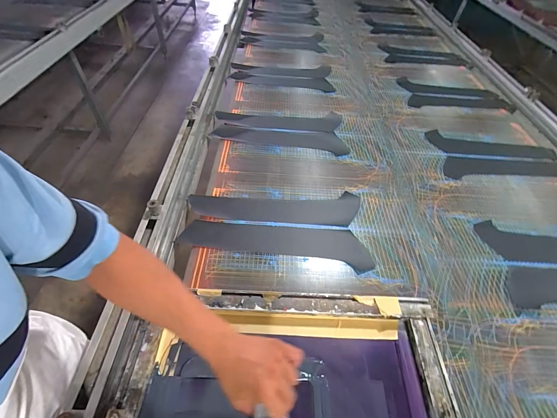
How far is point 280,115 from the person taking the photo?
39.60 inches

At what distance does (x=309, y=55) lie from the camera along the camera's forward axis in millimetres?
1386

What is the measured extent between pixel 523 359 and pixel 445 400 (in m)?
0.20

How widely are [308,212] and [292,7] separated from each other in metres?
1.68

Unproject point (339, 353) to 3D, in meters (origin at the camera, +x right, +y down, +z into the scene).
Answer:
(0.112, 0.263, 0.504)

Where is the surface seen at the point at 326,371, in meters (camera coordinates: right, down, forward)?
(0.084, 0.284, 0.485)

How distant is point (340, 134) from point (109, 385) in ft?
2.87

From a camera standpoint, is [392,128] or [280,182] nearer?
[280,182]

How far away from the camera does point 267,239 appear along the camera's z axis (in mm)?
655

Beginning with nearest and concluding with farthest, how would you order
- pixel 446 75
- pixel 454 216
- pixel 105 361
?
pixel 105 361 → pixel 454 216 → pixel 446 75

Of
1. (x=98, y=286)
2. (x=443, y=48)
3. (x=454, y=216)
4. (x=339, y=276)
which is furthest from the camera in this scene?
(x=443, y=48)

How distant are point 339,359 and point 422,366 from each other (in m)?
0.14

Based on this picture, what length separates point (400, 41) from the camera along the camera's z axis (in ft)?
4.75

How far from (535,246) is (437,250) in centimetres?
24.8

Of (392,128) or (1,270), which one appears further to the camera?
(392,128)

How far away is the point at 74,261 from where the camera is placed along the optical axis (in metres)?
0.32

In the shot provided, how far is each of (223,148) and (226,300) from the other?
0.51 m

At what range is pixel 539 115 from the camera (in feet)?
3.47

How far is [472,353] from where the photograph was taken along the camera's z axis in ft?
1.70

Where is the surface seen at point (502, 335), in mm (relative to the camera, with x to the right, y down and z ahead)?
(438, 247, 541)

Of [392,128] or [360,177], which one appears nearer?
[360,177]

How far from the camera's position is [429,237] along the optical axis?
2.239ft

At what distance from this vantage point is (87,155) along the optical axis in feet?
6.31
